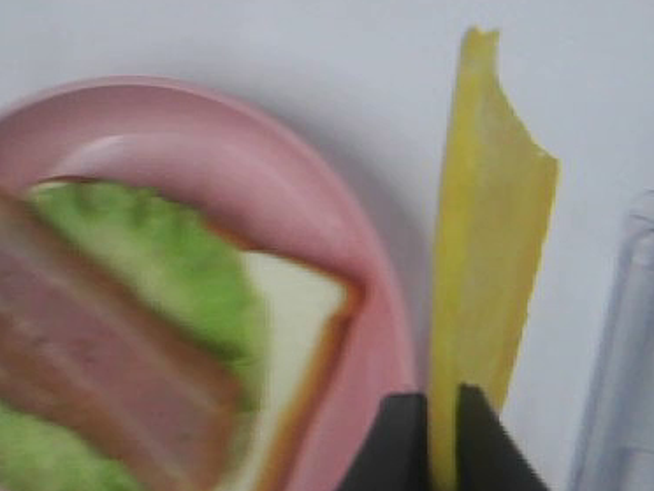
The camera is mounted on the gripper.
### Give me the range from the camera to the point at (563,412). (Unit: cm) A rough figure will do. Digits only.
29

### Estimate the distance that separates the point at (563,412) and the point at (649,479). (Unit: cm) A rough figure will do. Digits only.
3

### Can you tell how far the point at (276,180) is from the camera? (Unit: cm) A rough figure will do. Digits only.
31

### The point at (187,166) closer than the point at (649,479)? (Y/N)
N

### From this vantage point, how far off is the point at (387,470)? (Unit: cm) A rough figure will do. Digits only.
9

